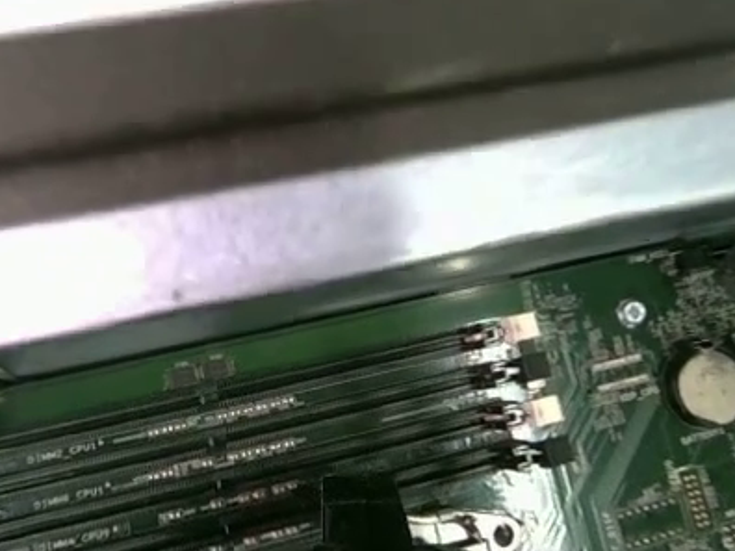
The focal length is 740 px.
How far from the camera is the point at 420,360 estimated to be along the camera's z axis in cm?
19.5

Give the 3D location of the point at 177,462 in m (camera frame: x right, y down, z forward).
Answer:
(-0.046, 0.045, 0.180)

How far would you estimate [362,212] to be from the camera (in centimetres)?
4.5

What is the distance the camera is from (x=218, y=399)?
7.26 inches

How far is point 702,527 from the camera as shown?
0.205 meters

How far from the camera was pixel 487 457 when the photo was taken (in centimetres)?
19.4

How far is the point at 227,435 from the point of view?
18.3 centimetres

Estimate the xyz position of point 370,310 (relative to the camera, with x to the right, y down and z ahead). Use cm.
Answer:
(0.1, 0.9, 19.6)

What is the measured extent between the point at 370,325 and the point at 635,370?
75 millimetres

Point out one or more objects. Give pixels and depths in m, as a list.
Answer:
- case wall [325, 80]: 0.044 m

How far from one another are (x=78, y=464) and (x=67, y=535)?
0.016 m

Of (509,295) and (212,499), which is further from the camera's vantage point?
(509,295)

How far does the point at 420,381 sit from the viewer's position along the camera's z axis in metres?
0.194

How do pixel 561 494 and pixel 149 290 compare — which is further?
pixel 561 494

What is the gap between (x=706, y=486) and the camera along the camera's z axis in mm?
207

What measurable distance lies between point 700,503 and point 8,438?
7.03 inches

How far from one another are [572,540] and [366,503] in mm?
83

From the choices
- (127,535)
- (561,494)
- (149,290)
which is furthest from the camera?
(561,494)
